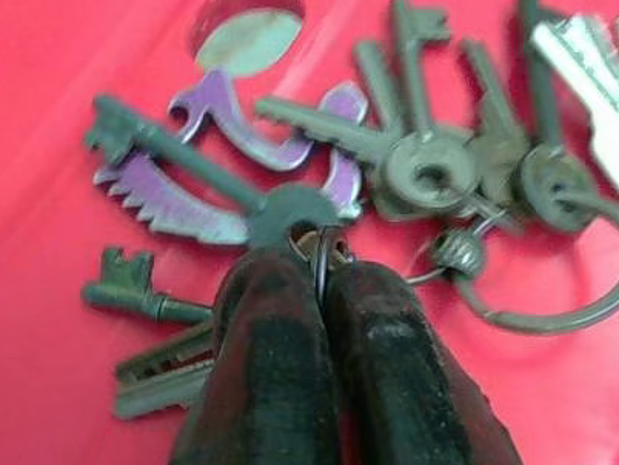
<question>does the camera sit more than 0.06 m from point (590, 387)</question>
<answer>Yes</answer>
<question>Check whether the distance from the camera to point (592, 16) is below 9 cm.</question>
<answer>No</answer>
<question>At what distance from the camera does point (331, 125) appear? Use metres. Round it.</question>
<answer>0.13 m</answer>
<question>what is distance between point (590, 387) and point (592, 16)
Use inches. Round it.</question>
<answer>3 in</answer>
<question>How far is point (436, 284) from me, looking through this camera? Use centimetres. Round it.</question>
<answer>13 cm</answer>
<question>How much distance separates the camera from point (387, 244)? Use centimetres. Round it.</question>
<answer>13 cm</answer>
